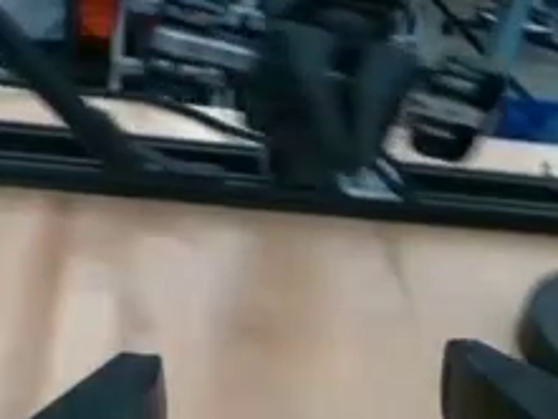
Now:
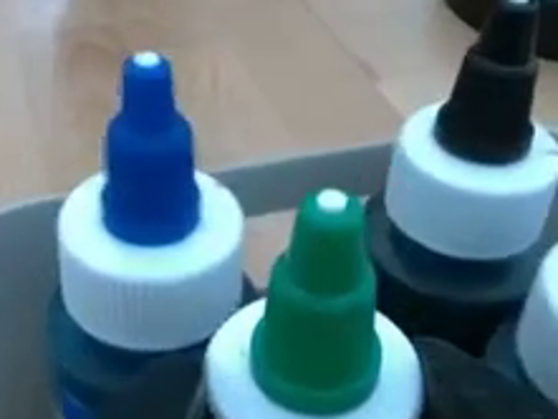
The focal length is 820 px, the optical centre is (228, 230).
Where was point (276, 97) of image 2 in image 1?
[375, 401]
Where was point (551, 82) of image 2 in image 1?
out of view
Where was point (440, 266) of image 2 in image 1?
out of view
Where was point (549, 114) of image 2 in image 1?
out of view
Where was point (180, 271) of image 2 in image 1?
out of view
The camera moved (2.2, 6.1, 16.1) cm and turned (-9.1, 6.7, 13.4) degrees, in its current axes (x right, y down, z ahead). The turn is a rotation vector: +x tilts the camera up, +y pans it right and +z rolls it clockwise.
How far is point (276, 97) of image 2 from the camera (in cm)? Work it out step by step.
Match in image 1: (375, 401)
Lens distortion: small
Corrected for the turn = (375, 401) rotated by (9.1, -6.7, -13.4) degrees = (296, 242)
Disparity in y = 242 - 97 = 145 px
Pixels from centre = 242 - 230 = 12 px
Depth = (focal length * move down - pixels from centre * move ahead) / disparity = (820 * 6.1 - 12 * 16.1) / 145 = (5002 - 193.2) / 145 = 4808.8 / 145 = 33.2 cm
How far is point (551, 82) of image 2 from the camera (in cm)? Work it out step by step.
Match in image 1: out of view, so can't triangulate
Estimated depth ~ 34.8 cm
